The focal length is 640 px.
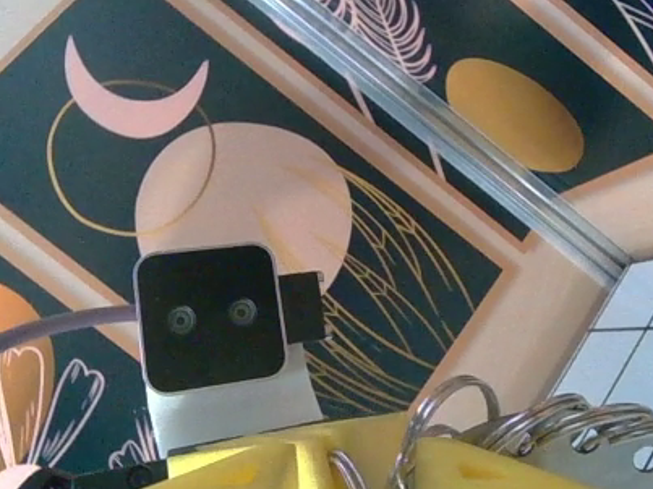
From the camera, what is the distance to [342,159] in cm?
78.6

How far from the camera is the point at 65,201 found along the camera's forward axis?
0.72 metres

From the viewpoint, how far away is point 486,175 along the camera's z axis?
0.80m

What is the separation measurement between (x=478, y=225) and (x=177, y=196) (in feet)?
1.21

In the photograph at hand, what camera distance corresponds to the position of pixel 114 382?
0.70 meters

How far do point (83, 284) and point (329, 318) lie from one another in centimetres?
27.9

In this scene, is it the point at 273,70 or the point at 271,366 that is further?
the point at 273,70

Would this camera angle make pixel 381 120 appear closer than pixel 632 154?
No

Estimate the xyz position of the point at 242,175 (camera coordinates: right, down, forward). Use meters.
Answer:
(-0.099, -0.082, 0.763)

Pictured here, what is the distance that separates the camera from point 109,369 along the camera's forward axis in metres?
0.70

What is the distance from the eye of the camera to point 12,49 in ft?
2.41

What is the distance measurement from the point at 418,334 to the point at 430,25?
35.4 centimetres

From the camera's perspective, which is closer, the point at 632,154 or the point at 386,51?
the point at 632,154

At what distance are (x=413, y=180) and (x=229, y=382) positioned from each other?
2.076 ft

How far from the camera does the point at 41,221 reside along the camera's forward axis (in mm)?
716

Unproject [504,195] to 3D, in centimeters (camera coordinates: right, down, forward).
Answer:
(22.5, -6.2, 80.1)

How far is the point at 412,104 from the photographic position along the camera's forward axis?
0.79m

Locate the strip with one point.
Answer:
(635, 467)
